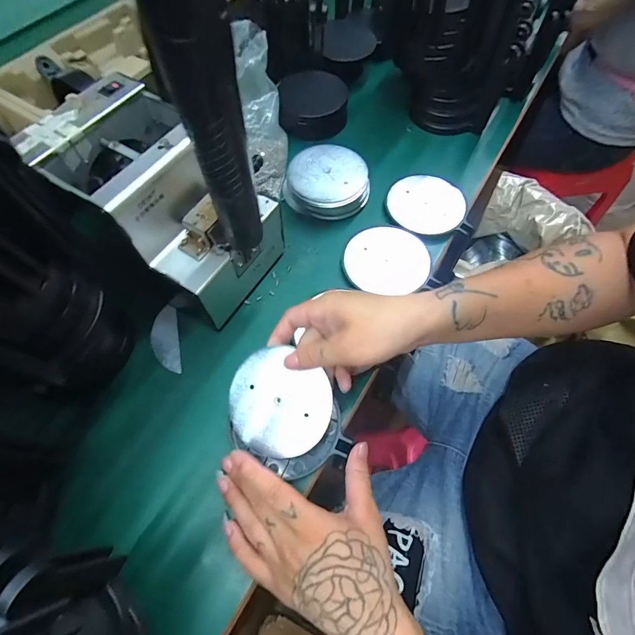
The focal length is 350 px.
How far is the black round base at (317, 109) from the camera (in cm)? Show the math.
Edges: (313, 70), (313, 140)
True size ≈ 10.0 cm
Apparent size = 140 - 70 = 70 px
Depth = focal length × true size / apparent size = 350 × 10.0 / 70 = 50.0 cm
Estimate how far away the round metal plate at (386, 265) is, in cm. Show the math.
Edges: (342, 260), (431, 260)
True size ≈ 10.2 cm
Apparent size = 431 - 342 = 89 px
Depth = focal length × true size / apparent size = 350 × 10.2 / 89 = 40.1 cm
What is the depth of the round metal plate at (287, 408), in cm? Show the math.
Edges: (280, 345), (280, 459)
True size ≈ 9.9 cm
Apparent size = 459 - 345 = 114 px
Depth = focal length × true size / apparent size = 350 × 9.9 / 114 = 30.4 cm
